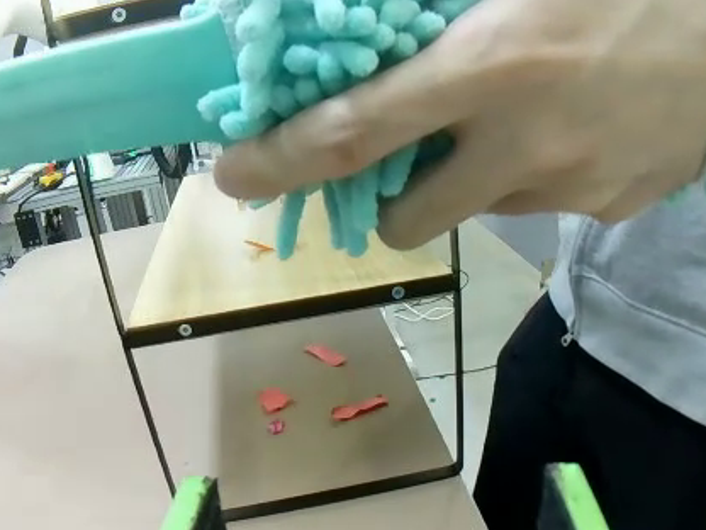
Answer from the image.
Estimate the depth separation of the spot at x=87, y=386 relative to the spot at x=448, y=109.
by 49.5 centimeters
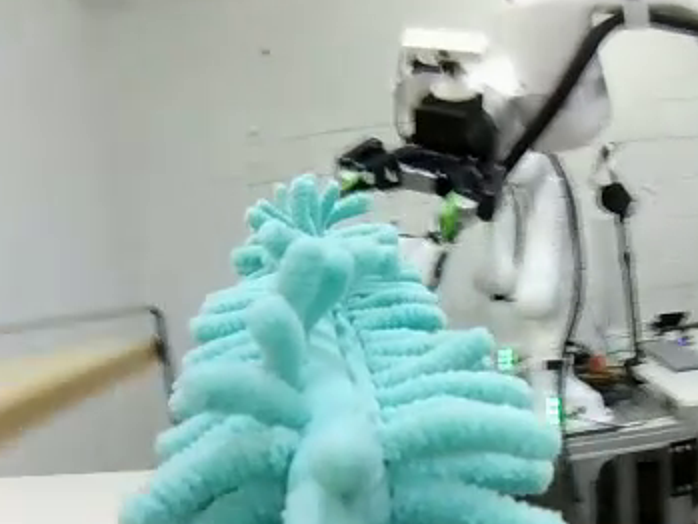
Estimate the depth separation of the spot at x=655, y=503 relative to the spot at x=349, y=479.
by 157.3 centimeters
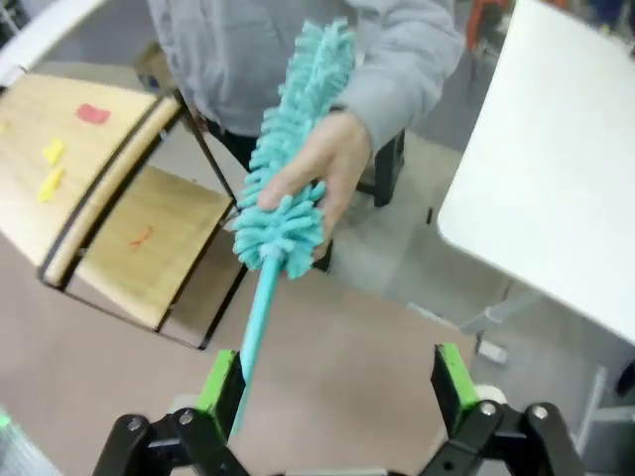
Estimate the depth separation of the spot at x=105, y=349 relative to the spot at x=64, y=163.
by 29.5 centimeters
